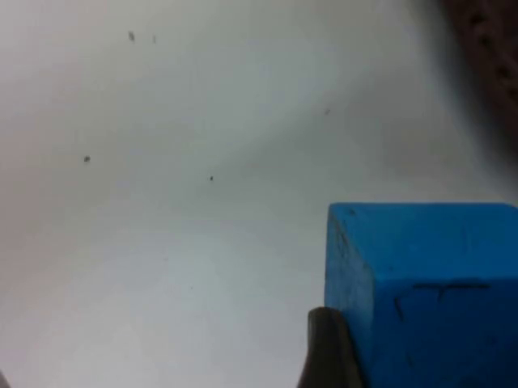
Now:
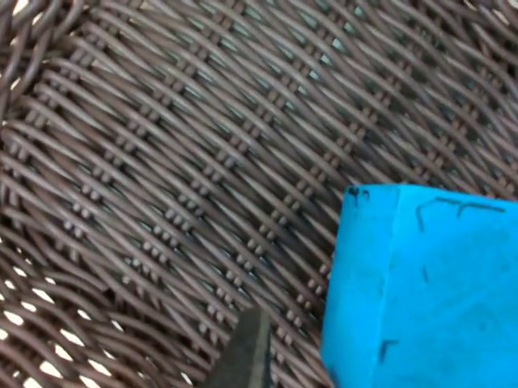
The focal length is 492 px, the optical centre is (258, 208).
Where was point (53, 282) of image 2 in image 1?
out of view
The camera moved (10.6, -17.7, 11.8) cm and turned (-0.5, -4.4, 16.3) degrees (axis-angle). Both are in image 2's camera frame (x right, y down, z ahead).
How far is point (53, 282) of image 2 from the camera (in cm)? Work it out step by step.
In image 1: out of view, so can't triangulate
Depth by eye: about 14.6 cm
